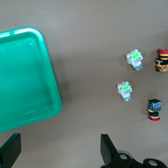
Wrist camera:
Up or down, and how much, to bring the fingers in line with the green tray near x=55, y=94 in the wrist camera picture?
up 15 mm
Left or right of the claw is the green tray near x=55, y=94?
left
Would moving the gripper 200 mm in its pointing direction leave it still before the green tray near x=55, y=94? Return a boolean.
true
